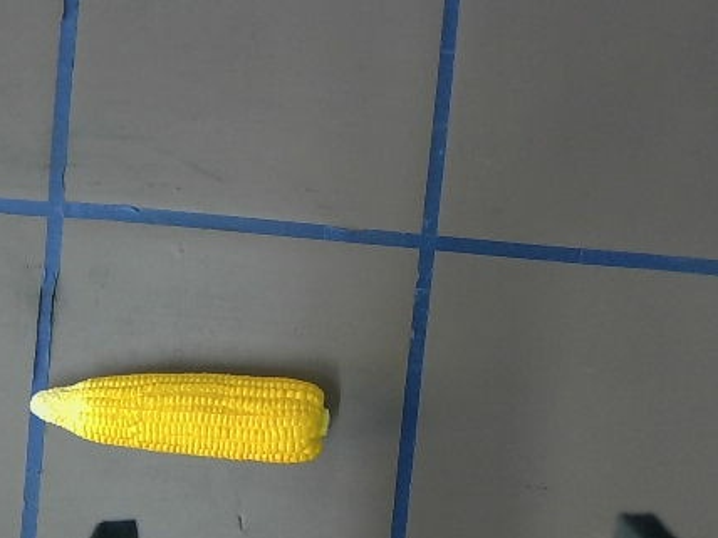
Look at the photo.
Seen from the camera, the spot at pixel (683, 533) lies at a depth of 20.5 inches.
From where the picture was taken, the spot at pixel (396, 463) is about 20.0 inches away.
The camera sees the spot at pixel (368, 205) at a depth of 19.6 inches.
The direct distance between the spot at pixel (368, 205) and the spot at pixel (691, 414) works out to 9.8 inches.
